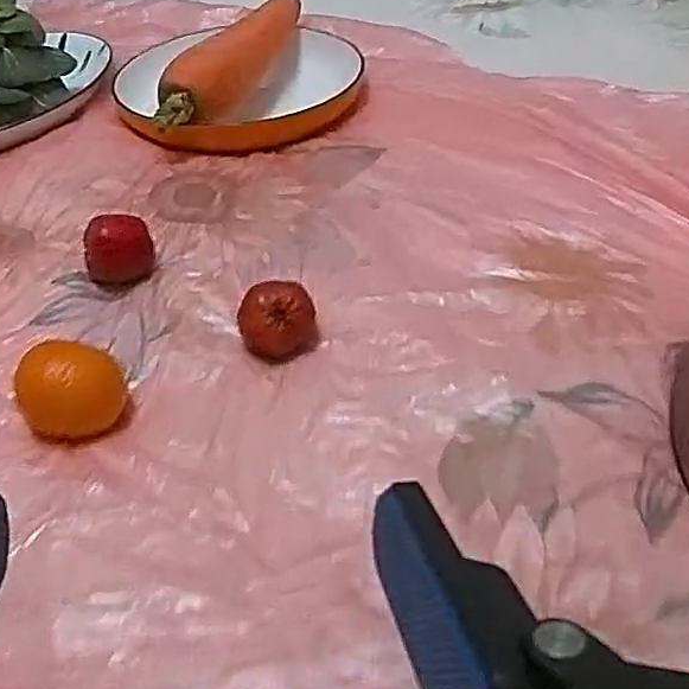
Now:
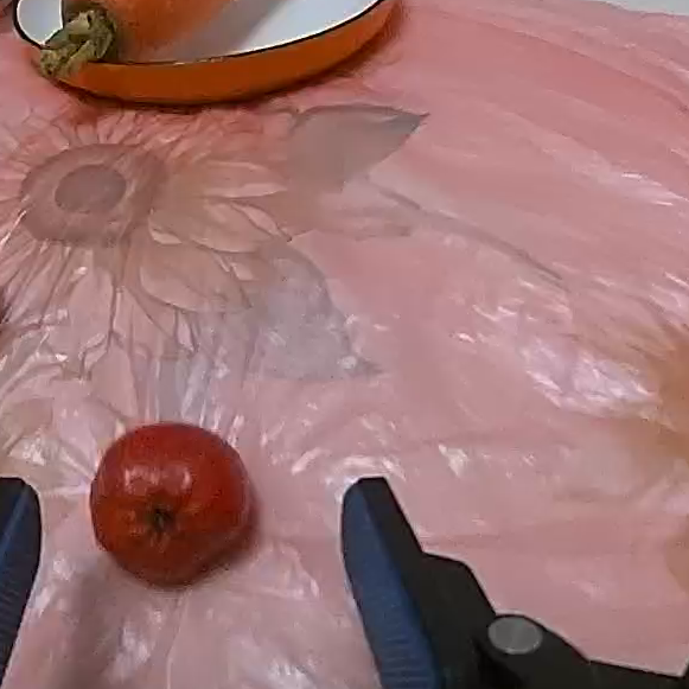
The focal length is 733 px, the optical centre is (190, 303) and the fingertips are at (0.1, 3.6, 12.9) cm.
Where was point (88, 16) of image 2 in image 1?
[179, 95]
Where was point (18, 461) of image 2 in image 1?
[186, 320]
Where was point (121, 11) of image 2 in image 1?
[199, 92]
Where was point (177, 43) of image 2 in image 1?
[232, 112]
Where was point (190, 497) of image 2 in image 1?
[292, 303]
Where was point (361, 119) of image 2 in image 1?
[346, 152]
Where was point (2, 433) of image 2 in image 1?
[174, 309]
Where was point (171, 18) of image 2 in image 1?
[231, 96]
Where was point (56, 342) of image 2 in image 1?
[194, 266]
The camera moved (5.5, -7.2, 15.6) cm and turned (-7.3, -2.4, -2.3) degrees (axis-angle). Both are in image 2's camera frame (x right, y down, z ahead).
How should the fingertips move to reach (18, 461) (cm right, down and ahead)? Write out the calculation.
In image 1: (186, 320)
Lens distortion: small
Without the rotation = (186, 320) rotated by (7.3, 2.4, 2.3) degrees = (218, 227)
Disparity in y = 227 - 461 = -234 px
Pixels from centre = 227 - 303 = -76 px
Depth = (focal length * move down - pixels from centre * move ahead) / disparity = (733 * (-7.2) - (-76) * 15.6) / (-234) = (-5277.6 - (-1185.6)) / (-234) = -4092 / (-234) = 17.5 cm
Right of the camera ≈ -4.3 cm
Down from the camera ≈ 3.9 cm
From the fingertips = (right, down, depth) - fingertips = (-4.3, 3.9, 17.5) - (0.1, 3.6, 12.9) = (-4.4, 0.3, 4.6) cm
Between the fingers? no
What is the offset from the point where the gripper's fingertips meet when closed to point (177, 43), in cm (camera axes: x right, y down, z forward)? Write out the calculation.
In image 1: (232, 112)
Lens distortion: small
Without the rotation = (232, 112) rotated by (7.3, 2.4, 2.3) degrees = (275, 10)
Disparity in x = 275 - 177 = 98 px
Pixels from centre = 275 - 190 = 85 px
Depth = (focal length * move right - pixels from centre * move ahead) / disparity = (733 * 5.5 - 85 * 15.6) / 98 = (4031.5 - 1326) / 98 = 2705.5 / 98 = 27.6 cm
Right of the camera ≈ -0.5 cm
Down from the camera ≈ -10.2 cm
From the fingertips = (right, down, depth) - fingertips = (-0.5, -10.2, 27.6) - (0.1, 3.6, 12.9) = (-0.6, -13.8, 14.7) cm
Between the fingers? no
